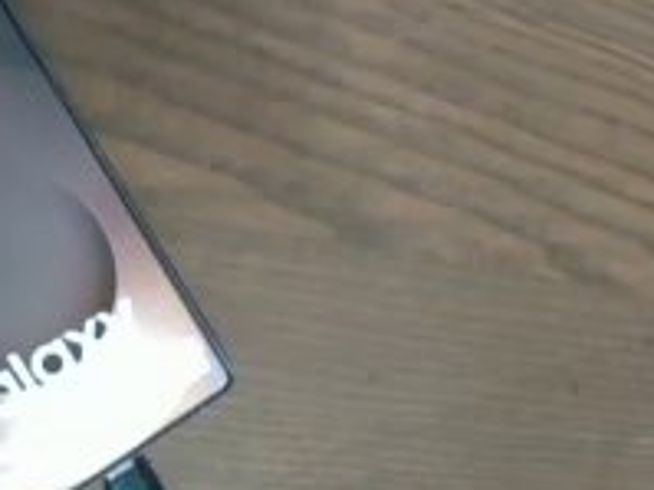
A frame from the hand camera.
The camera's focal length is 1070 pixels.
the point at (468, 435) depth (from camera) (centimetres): 34
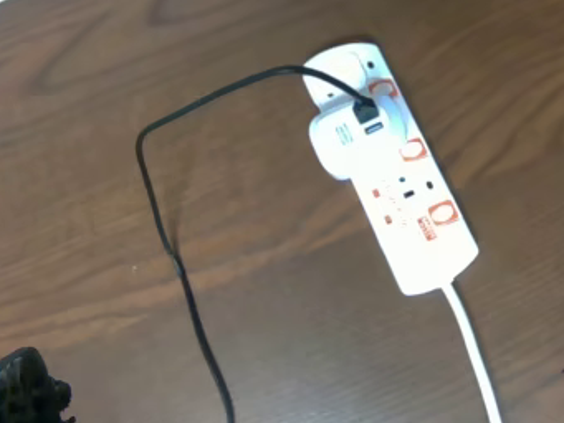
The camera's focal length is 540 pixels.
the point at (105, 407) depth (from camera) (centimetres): 46
